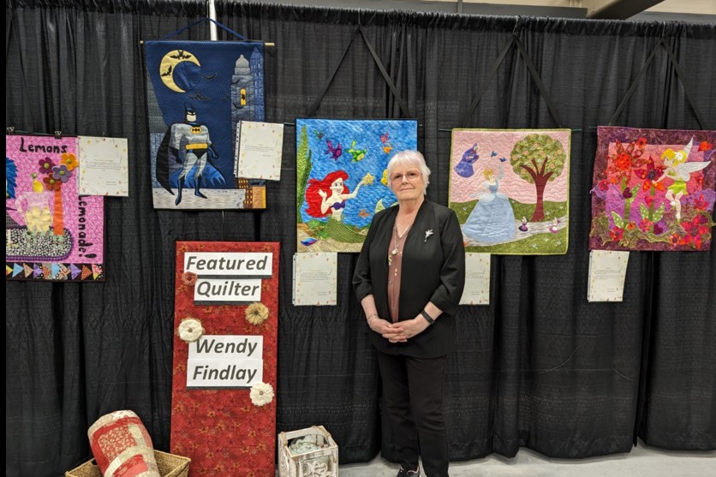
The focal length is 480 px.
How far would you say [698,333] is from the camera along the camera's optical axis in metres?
2.71

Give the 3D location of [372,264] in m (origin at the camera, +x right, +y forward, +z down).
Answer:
(0.07, 2.23, 0.12)

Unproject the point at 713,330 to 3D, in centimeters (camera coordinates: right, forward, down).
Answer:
(202, 271, 53)

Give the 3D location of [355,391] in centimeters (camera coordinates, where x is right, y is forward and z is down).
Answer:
(-1, 261, 82)

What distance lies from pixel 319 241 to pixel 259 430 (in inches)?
38.4

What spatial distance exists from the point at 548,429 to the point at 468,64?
2035 millimetres

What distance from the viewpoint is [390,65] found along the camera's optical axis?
2528 mm

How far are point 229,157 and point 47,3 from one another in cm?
111

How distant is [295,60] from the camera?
8.13 ft

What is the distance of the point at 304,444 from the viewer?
241cm

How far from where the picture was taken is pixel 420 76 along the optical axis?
8.35ft

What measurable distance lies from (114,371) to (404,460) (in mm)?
1522

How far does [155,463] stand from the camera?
226 centimetres

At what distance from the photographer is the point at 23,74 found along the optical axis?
7.78 ft

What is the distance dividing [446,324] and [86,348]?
1.79m

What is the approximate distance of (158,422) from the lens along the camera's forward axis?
8.34ft

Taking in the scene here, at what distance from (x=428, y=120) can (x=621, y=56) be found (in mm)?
1133

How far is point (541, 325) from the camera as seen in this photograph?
2649mm
